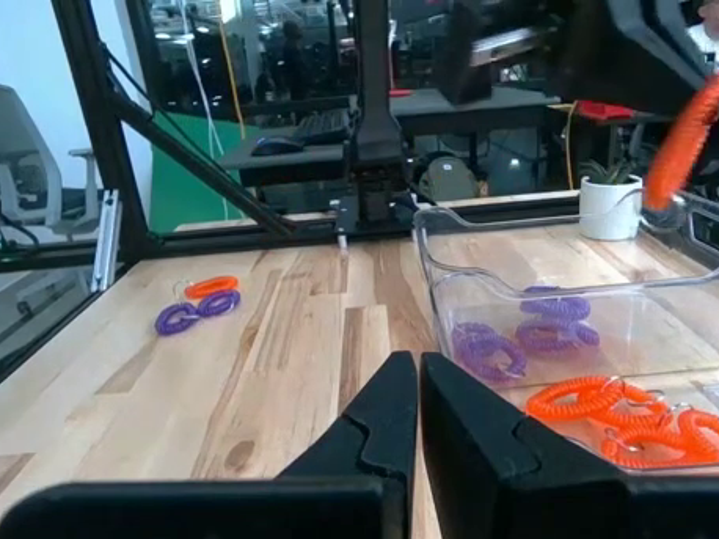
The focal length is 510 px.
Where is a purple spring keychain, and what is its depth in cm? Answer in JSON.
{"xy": [479, 340], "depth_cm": 37.9}
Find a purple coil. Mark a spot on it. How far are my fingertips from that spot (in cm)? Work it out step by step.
Where the fingertips would meet: at (421, 372), depth ≈ 10.9 cm
Purple coil: at (179, 316), depth ≈ 55.7 cm
Ahead = object depth - fingertip depth = 55.7 - 10.9 = 44.8 cm
Right of the fingertips ≈ -22.0 cm
Down from the fingertips ≈ 1.5 cm
Distance = √(ahead² + right² + down²) = √(44.8² + (-22.0)² + 1.5²) = 49.9 cm
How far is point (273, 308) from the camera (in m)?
0.56
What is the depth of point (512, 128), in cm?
118.0
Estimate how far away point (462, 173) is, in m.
3.42
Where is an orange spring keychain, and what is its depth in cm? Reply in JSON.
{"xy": [708, 96], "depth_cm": 23.4}
